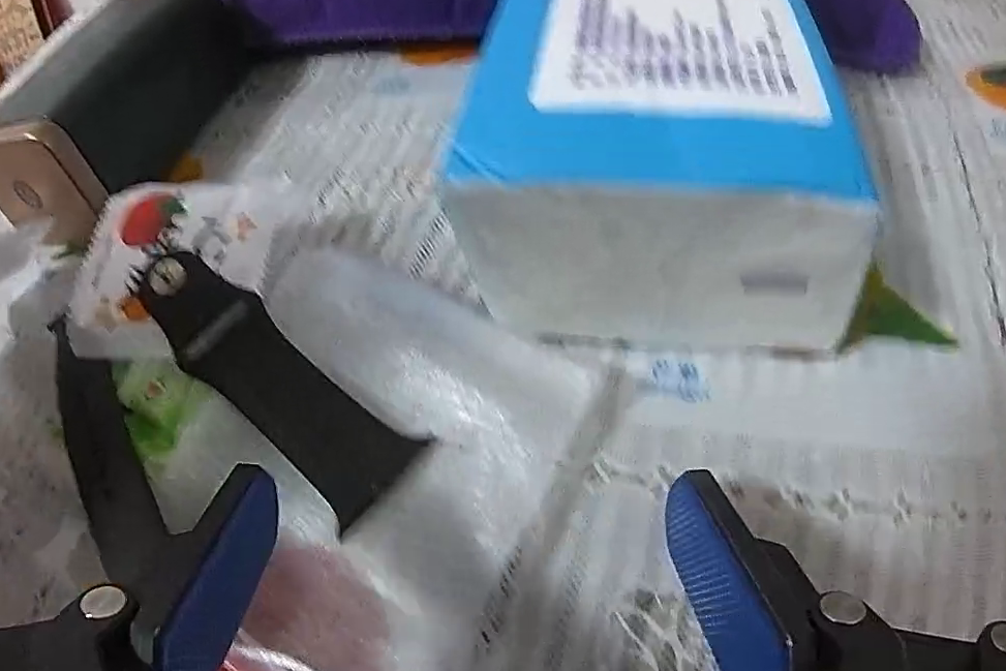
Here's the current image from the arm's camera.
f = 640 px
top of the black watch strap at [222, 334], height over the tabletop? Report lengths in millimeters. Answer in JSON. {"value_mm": 30}
